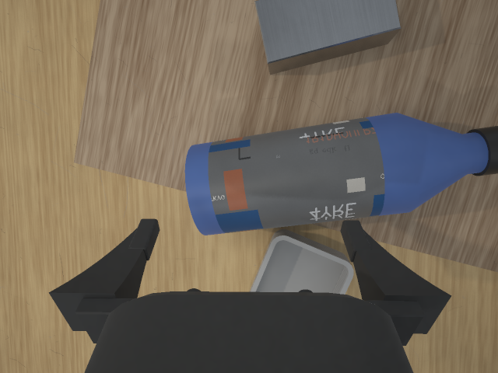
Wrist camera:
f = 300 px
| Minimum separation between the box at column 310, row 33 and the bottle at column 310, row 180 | 4.8 centimeters |
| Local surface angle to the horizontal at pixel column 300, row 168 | 13° |
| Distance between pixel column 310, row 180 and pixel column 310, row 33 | 10.3 centimeters |
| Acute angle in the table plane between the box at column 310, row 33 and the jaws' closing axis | 13° |
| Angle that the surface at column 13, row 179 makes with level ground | 0° |
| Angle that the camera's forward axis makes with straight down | 9° |
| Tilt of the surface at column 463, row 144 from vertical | 54° |
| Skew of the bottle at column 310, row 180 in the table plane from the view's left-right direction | 8° |
